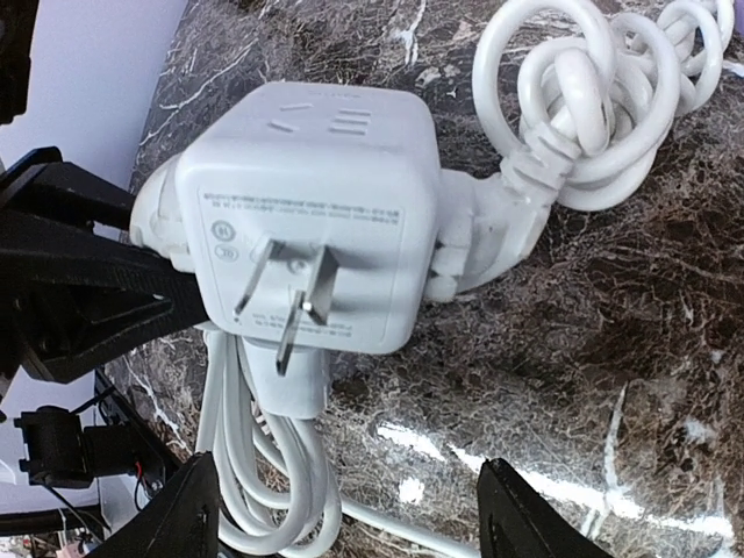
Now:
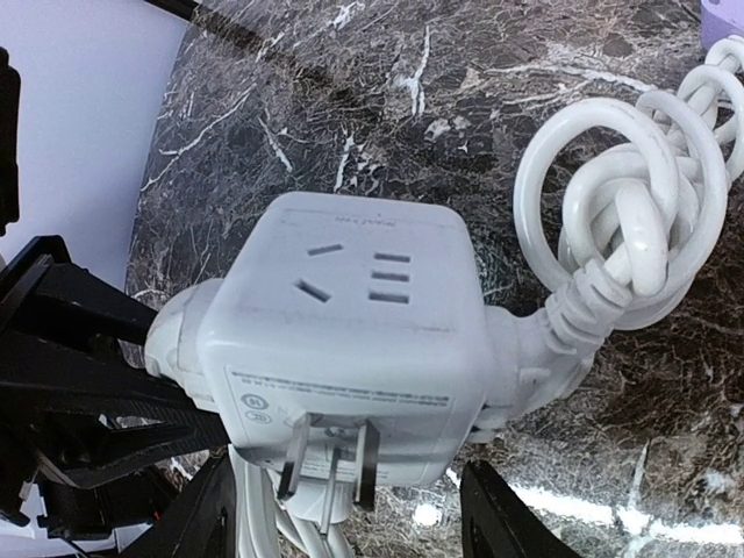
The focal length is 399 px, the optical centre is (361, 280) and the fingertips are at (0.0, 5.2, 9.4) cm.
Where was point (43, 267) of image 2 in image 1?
[40, 167]
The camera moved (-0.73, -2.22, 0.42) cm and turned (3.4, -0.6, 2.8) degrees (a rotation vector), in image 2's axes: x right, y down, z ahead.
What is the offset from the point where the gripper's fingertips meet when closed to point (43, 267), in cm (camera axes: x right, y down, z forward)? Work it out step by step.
Match in image 1: (40, 167)
Lens distortion: too large to triangulate
Depth ~ 10.8 cm
Right of the camera ~ -11.0 cm
Down from the camera ~ -0.4 cm
Offset = (right, down, depth) - fingertips = (-11.0, -0.4, 10.8) - (0.0, 5.2, 9.4) = (-11.0, -5.6, 1.4) cm
Between the fingers? no
